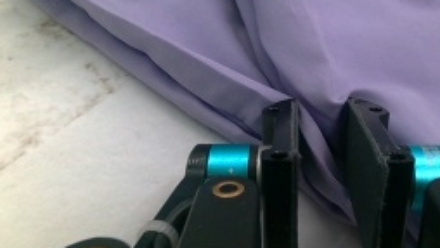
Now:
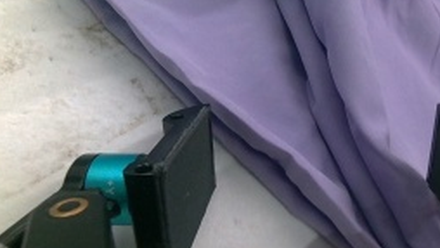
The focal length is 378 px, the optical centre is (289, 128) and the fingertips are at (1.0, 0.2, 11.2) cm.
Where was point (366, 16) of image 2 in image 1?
out of view
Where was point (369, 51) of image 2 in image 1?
[301, 0]
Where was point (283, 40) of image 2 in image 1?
out of view
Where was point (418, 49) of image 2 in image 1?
out of view
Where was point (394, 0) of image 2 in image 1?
out of view
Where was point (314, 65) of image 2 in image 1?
[251, 20]
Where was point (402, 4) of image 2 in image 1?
out of view
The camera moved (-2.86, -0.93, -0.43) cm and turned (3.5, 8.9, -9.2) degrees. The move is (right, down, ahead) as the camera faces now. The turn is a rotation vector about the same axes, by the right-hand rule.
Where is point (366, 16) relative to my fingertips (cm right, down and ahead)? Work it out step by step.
Same point in image 1: out of view, so can't triangulate
Estimated depth ≈ 14.3 cm
Right of the camera = (x - centre x) · depth / focal length = (366 - 289) · 14.3 / 378 = 2.9 cm
Down from the camera = (y - centre y) · depth / focal length = (16 - 128) · 14.3 / 378 = -4.2 cm
Offset = (right, down, depth) - fingertips = (2.9, -4.2, 14.3) - (1.0, 0.2, 11.2) = (1.9, -4.4, 3.1) cm
Would closing now pinch that exact spot? no
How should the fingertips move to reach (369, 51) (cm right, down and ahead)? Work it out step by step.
Same point in image 1: (301, 0)
Lens distortion: small
Without the rotation = (301, 0) rotated by (-3.5, -8.9, 9.2) degrees = (261, 24)
Shift in x = 261 - 369 = -108 px
Pixels from centre = 261 - 289 = -28 px
Depth = (focal length · move right - pixels from centre · move ahead) / shift = (378 · (-2.86) - (-28) · (-0.43)) / (-108) = (-1081.08 - 12.04) / (-108) = -1093.12 / (-108) = 10.1 cm
Right of the camera = (x - centre x) · depth / focal length = (369 - 289) · 10.1 / 378 = 2.1 cm
Down from the camera = (y - centre y) · depth / focal length = (51 - 128) · 10.1 / 378 = -2.1 cm
Offset = (right, down, depth) - fingertips = (2.1, -2.1, 10.1) - (1.0, 0.2, 11.2) = (1.1, -2.3, -1.1) cm
Would closing now pinch that exact spot? no
